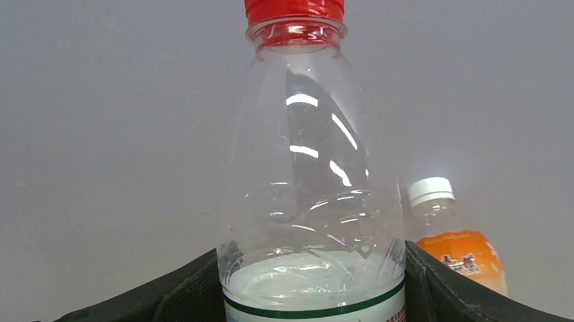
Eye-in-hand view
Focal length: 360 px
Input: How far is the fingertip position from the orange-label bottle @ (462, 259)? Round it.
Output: roughly 0.10 meters
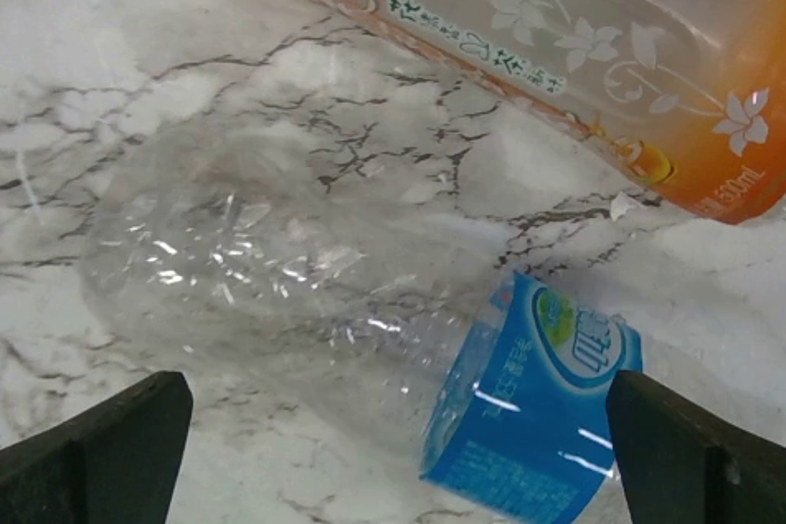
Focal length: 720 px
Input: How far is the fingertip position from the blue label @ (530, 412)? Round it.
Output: roughly 0.04 meters
